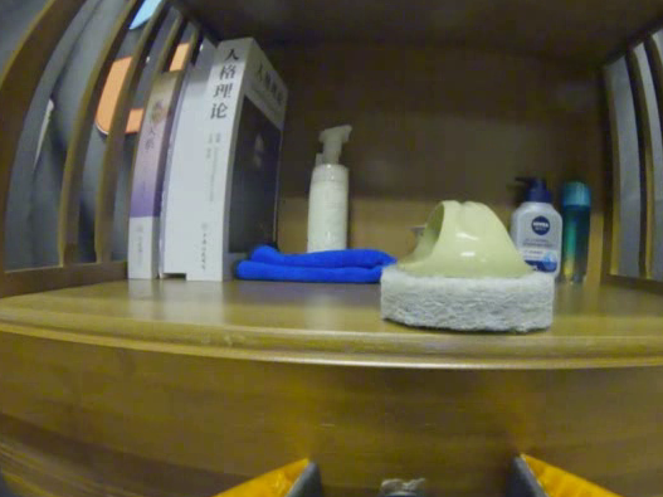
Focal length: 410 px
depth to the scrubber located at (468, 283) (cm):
13
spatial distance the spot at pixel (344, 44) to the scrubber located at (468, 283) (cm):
50
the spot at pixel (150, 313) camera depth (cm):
17
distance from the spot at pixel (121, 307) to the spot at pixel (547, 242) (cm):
42
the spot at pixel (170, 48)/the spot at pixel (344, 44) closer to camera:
spot at pixel (170, 48)
